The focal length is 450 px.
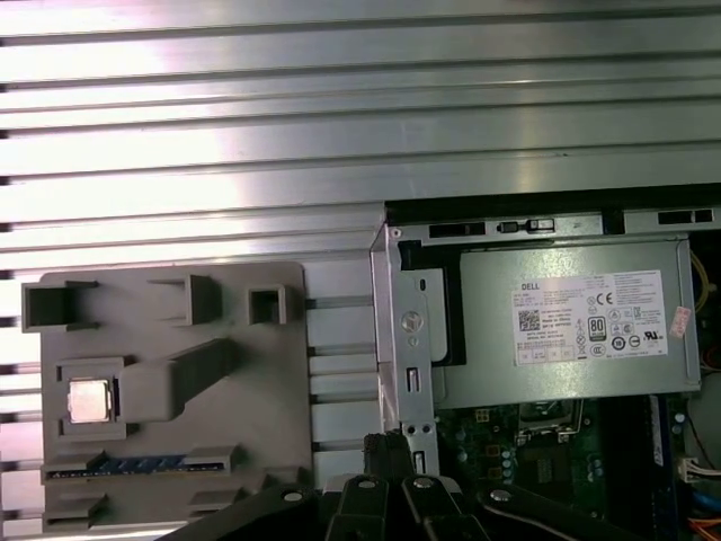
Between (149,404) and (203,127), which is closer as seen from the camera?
(149,404)

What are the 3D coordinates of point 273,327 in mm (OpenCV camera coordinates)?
(-73, 43, 370)

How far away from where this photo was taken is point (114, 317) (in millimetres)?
367

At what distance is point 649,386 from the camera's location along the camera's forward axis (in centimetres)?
22.0

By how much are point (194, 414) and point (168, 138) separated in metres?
0.23

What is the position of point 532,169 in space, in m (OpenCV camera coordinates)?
(0.149, -0.092, 0.385)

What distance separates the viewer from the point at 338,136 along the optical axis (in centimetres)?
38.2

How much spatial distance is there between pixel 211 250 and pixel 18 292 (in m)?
0.17

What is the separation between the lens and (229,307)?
37.0 centimetres

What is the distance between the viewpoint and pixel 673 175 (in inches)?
15.23

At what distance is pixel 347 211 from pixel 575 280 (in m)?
0.21

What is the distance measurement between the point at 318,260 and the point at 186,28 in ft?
0.76

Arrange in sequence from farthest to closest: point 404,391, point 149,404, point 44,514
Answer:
point 44,514
point 149,404
point 404,391

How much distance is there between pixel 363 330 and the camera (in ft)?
1.23

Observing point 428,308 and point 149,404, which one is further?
point 149,404

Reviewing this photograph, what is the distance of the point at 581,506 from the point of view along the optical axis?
35.8 cm

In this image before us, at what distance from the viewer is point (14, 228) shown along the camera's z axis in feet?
1.24

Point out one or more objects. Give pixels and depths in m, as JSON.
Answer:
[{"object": "cpu", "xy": [91, 399], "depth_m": 0.351}]
